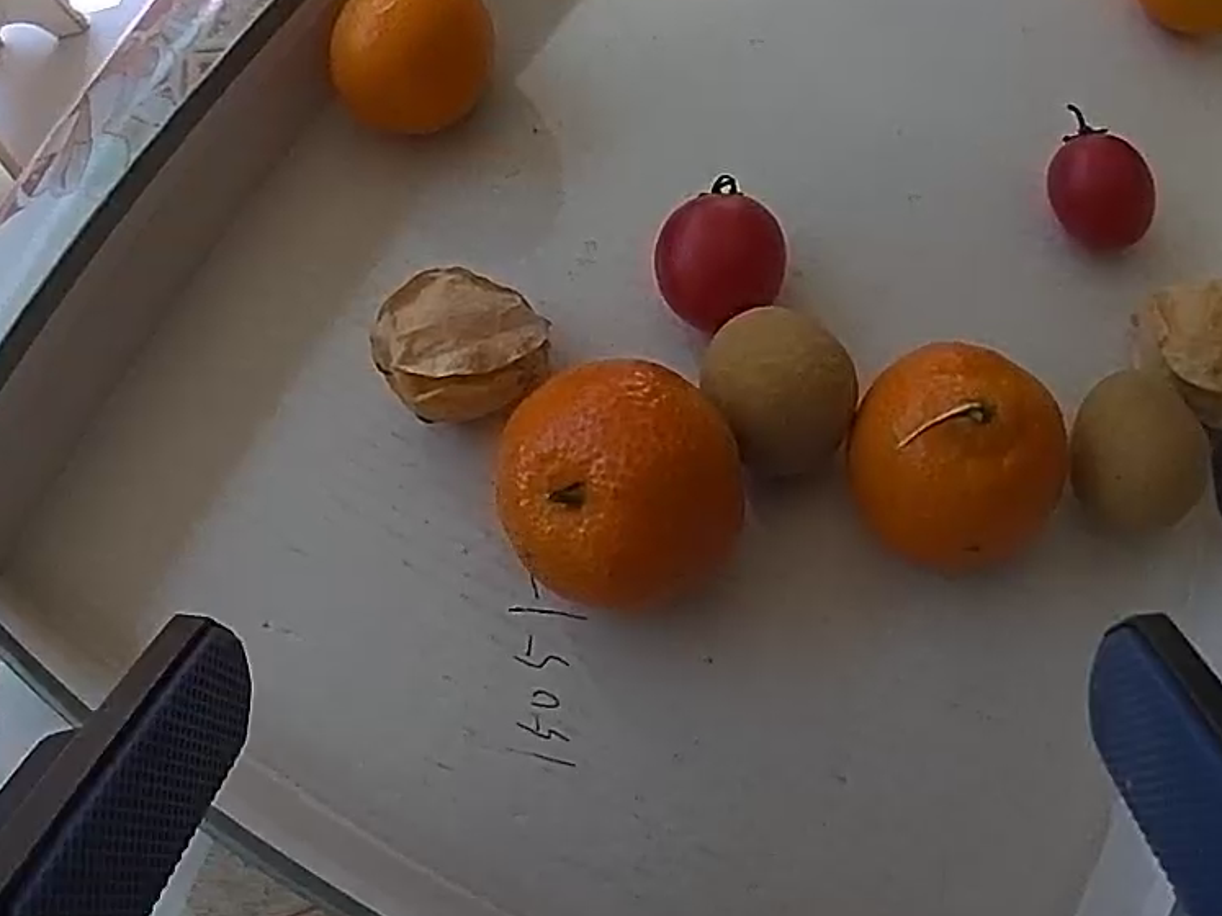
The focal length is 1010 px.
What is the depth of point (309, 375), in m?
0.179
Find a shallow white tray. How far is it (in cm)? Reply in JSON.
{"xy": [815, 857], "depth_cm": 14.4}
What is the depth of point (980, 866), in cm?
14.3
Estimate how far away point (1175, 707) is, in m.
0.085
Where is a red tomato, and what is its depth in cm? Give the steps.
Position in the image: (714, 246)
Edge pixels: (663, 295), (774, 220)
Size in pixels = sqrt((774 - 663)^2 + (295 - 220)^2) = 134 px
Physical size: about 2.3 cm
Distance from the camera = focal length * physical size / size in pixels = 1010 * 2.3 / 134 = 17.3 cm
